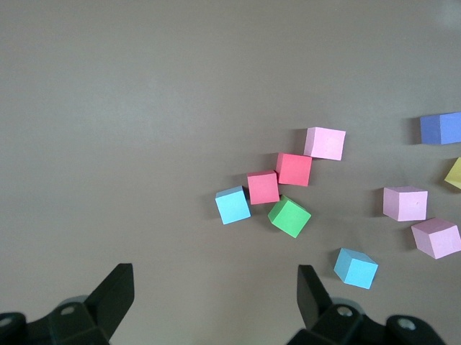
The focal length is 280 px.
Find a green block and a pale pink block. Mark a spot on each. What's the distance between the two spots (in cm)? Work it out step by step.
Green block: pixel (289, 215), depth ~ 58.3 cm
Pale pink block: pixel (437, 238), depth ~ 59.5 cm
Difference in the image plane ~ 32.7 cm
Depth difference = 59.5 - 58.3 = 1.2 cm
Distance = sqrt(difference in the image plane**2 + depth difference**2) = sqrt(32.7**2 + 1.2**2) = 32.7 cm
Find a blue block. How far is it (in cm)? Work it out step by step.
Position in the image: (441, 129)
Edges: (440, 114), (442, 144)
Apparent span = sqrt((442 - 440)**2 + (144 - 114)**2) = 30 px
Actual span ~ 6.0 cm
Distance from the camera = focal length * actual span / apparent span = 280 * 6.0 / 30 = 56.0 cm
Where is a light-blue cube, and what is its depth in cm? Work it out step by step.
Position in the image: (354, 267)
Edges: (350, 284), (361, 252)
Apparent span = sqrt((361 - 350)**2 + (284 - 252)**2) = 34 px
Actual span ~ 7.6 cm
Distance from the camera = focal length * actual span / apparent span = 280 * 7.6 / 34 = 62.6 cm
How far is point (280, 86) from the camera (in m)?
0.61
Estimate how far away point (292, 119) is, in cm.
61.6
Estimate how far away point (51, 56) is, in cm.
59.5
